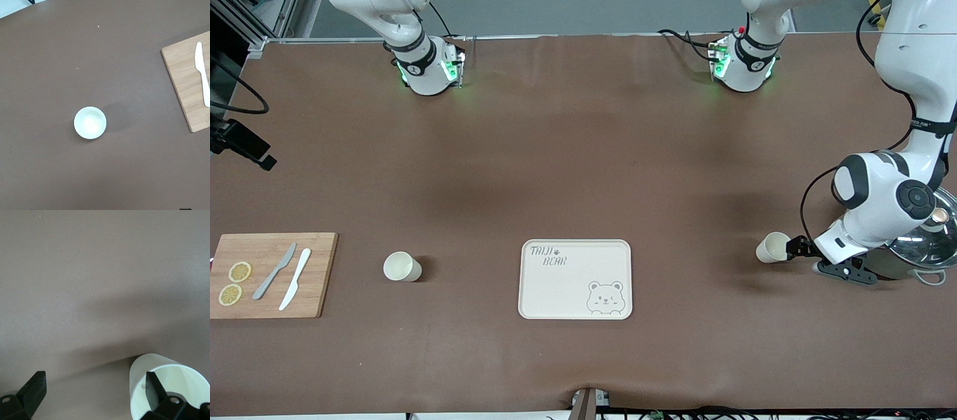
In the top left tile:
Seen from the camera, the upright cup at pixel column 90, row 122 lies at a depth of 590mm.
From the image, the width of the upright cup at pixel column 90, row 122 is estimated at 78mm.
